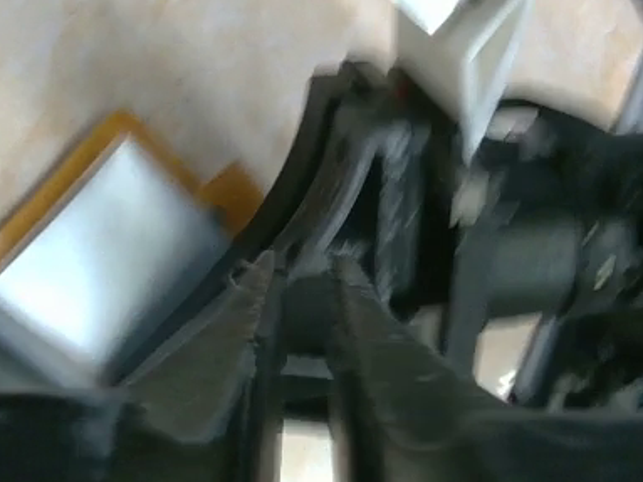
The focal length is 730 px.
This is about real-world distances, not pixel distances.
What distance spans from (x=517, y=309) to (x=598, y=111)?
0.293 metres

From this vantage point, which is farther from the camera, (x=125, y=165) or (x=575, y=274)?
(x=125, y=165)

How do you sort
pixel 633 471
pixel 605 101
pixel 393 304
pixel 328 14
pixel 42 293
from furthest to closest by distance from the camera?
pixel 605 101
pixel 328 14
pixel 42 293
pixel 393 304
pixel 633 471

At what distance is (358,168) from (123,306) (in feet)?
0.343

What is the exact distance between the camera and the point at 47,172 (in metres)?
0.229

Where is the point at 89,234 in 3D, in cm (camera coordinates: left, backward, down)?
(7.6, -23.5, -0.2)

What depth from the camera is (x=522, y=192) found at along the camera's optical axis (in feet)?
0.676

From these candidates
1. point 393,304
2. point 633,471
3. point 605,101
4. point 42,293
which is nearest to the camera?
point 633,471

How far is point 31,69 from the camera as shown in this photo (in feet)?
0.746

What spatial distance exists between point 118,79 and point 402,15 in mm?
115

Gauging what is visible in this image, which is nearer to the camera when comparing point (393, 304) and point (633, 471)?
point (633, 471)

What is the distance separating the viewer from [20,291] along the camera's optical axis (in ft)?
0.722

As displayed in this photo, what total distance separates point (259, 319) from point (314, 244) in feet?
0.281

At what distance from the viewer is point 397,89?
0.647 ft

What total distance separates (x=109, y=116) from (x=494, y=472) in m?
0.232

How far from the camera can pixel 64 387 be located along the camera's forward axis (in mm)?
223

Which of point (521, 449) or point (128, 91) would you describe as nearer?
point (521, 449)

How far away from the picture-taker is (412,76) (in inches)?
7.72

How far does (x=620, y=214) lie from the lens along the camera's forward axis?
21.2 cm

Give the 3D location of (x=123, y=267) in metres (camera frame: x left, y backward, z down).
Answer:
(0.066, -0.242, 0.009)

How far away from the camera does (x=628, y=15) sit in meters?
0.506

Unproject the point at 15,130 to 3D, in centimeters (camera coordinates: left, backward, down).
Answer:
(9.6, -22.3, -3.5)

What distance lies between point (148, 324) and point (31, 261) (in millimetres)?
45
